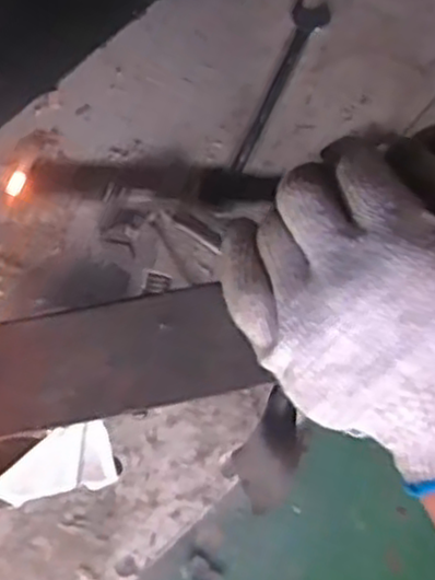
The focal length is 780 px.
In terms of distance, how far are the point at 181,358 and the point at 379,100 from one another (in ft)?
2.177

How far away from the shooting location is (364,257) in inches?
11.75

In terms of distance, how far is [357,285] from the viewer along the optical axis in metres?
0.297

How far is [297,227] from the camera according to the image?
1.048ft

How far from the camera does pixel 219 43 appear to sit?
37.72 inches

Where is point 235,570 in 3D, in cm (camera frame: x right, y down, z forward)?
(3.5, 47.0, 142.2)

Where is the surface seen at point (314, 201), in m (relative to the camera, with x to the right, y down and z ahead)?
(0.040, -0.036, 0.316)

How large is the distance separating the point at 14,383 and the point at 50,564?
0.617 metres

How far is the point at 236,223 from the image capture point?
0.352 m

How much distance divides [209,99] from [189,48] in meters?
0.072

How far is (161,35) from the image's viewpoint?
966 mm

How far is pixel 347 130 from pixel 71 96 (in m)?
0.348

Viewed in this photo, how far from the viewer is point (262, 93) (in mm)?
943

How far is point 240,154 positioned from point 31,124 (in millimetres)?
266

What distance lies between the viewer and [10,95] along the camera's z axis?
143.4cm

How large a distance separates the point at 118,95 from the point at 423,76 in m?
0.381

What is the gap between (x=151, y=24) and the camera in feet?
3.172

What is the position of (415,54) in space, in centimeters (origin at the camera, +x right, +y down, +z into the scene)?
(24.5, -29.1, 91.7)
